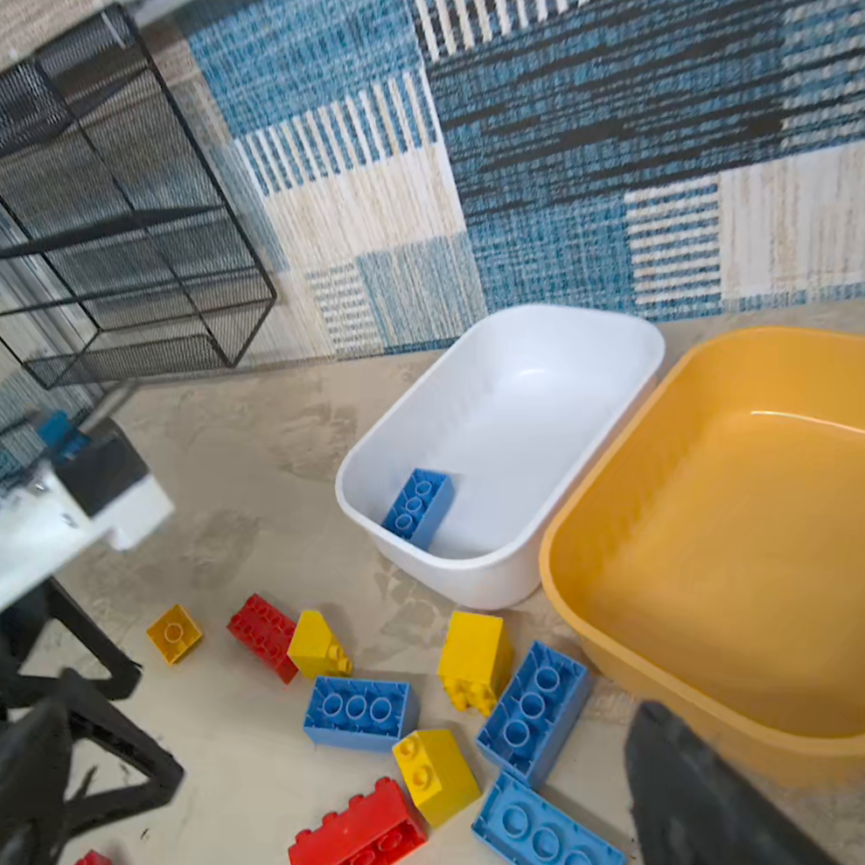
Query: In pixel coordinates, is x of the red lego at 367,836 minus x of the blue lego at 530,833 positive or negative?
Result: negative
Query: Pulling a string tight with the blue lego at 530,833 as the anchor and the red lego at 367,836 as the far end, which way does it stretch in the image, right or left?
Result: left
